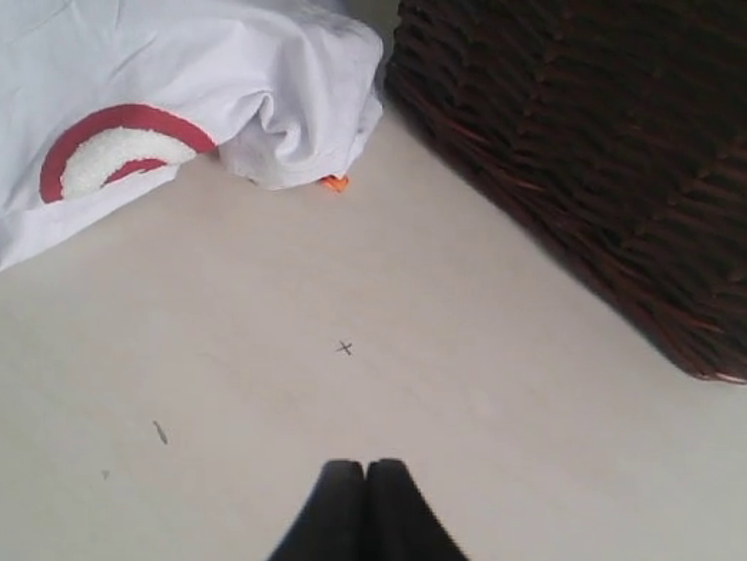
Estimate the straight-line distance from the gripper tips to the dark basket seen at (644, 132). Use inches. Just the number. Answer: 9.3
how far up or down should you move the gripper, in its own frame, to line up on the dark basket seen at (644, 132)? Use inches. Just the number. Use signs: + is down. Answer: -1.7
